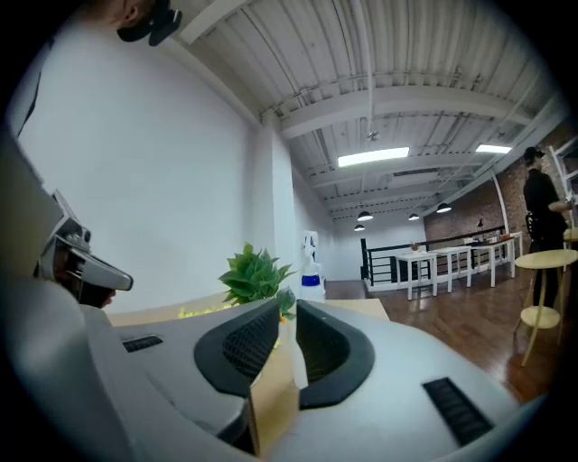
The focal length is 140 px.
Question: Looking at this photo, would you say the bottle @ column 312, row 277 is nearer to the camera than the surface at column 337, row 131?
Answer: yep

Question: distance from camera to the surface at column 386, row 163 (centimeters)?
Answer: 264.3 cm

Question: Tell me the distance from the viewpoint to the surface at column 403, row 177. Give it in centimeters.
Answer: 291.6 cm

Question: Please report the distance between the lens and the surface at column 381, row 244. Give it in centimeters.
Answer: 418.6 cm

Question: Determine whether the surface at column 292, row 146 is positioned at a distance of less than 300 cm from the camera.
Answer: yep

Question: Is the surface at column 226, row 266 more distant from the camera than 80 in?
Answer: nope

